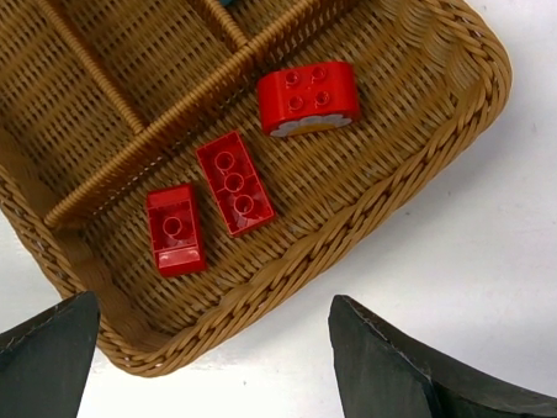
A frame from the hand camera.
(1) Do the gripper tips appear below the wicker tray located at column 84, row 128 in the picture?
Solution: Yes
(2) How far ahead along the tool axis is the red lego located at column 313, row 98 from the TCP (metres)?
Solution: 0.178 m
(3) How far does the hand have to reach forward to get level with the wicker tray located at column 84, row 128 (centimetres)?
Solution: 22.0 cm
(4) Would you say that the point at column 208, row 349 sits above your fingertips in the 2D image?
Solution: No
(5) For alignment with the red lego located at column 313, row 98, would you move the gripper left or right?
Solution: Right
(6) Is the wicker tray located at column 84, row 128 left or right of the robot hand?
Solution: Left
